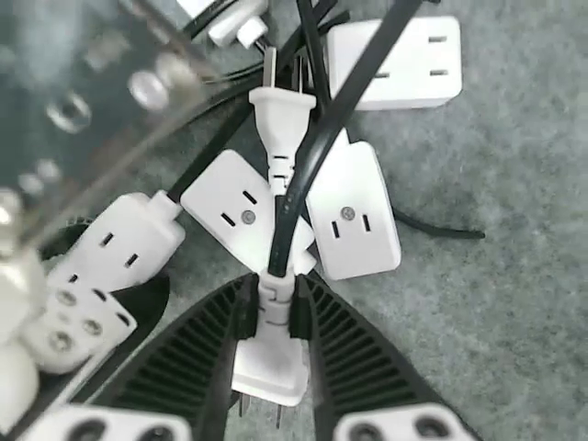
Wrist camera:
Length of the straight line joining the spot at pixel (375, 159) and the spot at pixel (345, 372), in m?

0.089 meters

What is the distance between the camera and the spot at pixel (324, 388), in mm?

88 millimeters

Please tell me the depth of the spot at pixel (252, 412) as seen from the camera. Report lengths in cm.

19.1 centimeters

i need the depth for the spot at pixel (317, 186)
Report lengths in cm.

16.0 centimeters

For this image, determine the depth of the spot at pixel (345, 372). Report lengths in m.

0.091 meters

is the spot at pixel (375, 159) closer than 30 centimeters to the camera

Yes

